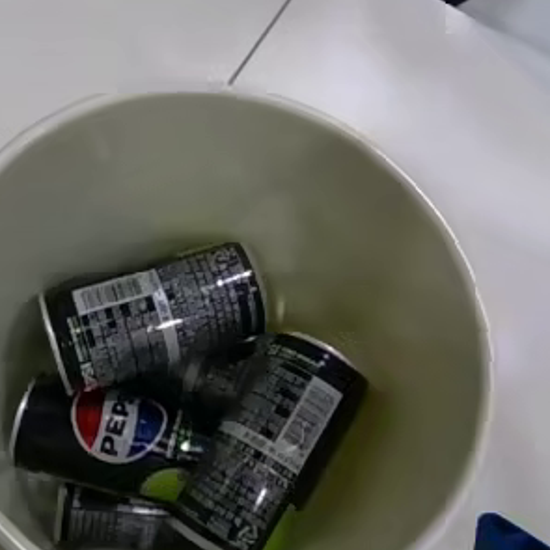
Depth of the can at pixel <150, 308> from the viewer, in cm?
34.7 centimeters
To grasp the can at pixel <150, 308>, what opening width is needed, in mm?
51 millimeters
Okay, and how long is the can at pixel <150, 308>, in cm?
10.6 centimeters
